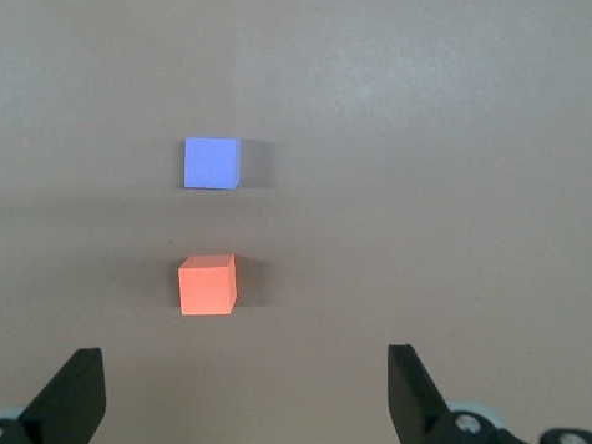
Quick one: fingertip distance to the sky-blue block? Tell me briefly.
The distance from the fingertips to the sky-blue block is 433 mm.
